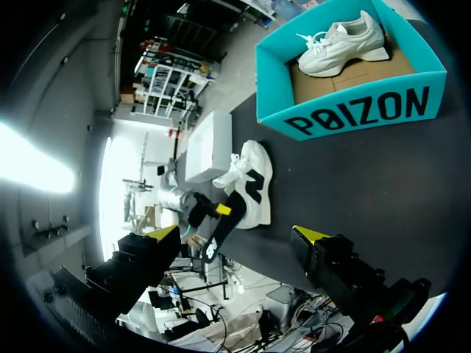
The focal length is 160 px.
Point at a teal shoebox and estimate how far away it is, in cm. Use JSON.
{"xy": [360, 102], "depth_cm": 16.9}
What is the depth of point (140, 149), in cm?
412.2
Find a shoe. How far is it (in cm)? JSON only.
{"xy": [249, 176], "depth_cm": 46.3}
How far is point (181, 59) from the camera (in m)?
2.522
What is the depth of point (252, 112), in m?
0.594
